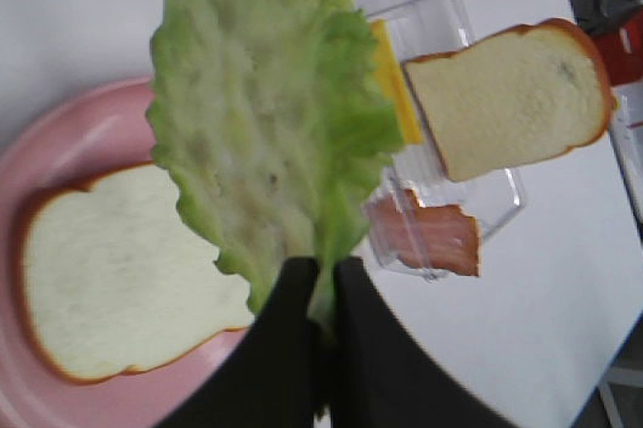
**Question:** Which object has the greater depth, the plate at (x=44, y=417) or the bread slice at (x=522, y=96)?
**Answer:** My answer is the bread slice.

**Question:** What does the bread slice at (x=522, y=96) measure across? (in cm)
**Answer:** Around 13.5cm across.

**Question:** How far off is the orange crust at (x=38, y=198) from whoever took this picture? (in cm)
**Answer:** The orange crust at (x=38, y=198) sits about 28.5cm away.

